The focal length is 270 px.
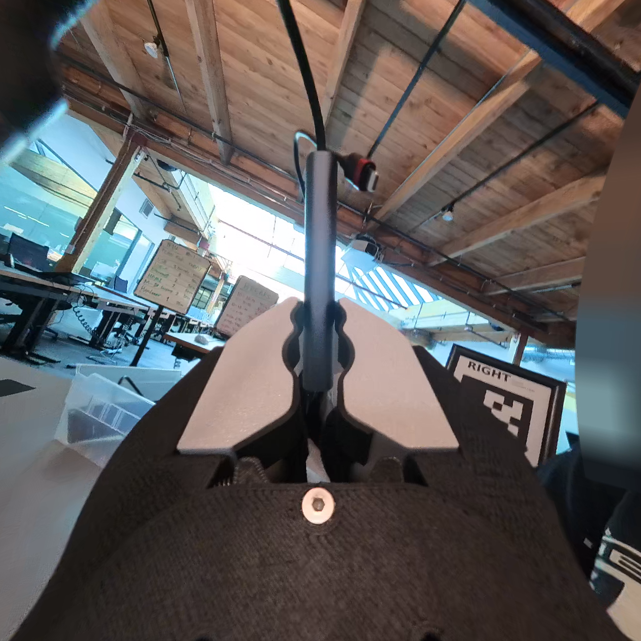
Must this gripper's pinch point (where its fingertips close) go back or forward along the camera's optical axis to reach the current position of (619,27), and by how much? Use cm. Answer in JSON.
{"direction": "forward", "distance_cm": 144.4}

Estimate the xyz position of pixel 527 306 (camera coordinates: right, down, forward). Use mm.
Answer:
(3713, -242, 4820)

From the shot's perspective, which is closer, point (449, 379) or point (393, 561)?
point (393, 561)

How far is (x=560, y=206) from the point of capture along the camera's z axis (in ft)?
8.623

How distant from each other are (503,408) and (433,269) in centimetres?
462.1

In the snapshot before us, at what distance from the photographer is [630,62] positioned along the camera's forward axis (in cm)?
169.7

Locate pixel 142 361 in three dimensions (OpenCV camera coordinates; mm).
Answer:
(-2545, 584, 3842)

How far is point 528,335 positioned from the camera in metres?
4.950

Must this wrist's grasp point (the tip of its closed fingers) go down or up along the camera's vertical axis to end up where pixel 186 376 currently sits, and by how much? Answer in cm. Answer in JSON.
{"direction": "down", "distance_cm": 2.7}

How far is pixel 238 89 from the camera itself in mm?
3090

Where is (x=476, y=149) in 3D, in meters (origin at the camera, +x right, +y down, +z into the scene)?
(1.552, -1.698, 2.668)

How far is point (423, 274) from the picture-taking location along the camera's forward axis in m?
4.821

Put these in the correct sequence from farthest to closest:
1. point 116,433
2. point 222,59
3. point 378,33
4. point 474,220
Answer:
point 474,220 → point 222,59 → point 378,33 → point 116,433

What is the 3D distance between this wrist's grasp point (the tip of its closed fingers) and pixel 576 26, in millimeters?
2351

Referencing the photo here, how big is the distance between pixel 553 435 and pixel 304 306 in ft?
2.349

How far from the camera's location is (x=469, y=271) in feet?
14.818

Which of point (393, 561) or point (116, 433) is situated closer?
point (393, 561)

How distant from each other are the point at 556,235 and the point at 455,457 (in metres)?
4.358

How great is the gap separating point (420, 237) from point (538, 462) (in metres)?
4.434

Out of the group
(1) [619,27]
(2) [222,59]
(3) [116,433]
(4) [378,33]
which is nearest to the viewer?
(3) [116,433]

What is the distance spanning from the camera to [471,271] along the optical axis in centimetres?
450.1

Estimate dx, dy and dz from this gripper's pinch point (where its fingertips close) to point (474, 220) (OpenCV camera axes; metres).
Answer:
(2.070, -1.340, 3.476)

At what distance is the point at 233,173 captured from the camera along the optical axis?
412.1cm

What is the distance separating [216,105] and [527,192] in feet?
11.869

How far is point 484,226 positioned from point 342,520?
172.70 inches

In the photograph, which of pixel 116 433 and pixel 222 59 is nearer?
pixel 116 433

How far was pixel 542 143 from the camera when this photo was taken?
2347 mm
